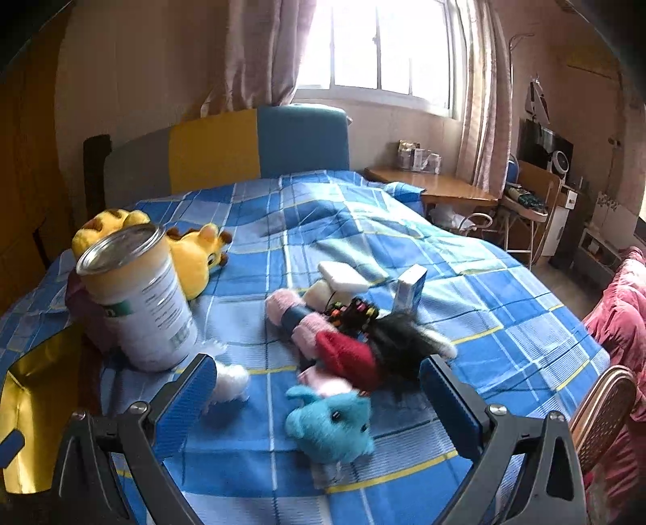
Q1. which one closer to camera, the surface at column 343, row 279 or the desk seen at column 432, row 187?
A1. The surface at column 343, row 279

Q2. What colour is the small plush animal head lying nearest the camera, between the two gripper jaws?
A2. The plush animal head is teal blue.

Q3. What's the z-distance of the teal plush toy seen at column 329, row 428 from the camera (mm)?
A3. 177 mm

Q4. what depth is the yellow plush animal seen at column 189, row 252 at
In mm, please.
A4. 348 mm

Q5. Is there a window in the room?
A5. Yes, there is a bright window on the back wall.

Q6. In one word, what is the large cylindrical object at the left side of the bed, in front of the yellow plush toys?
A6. Can

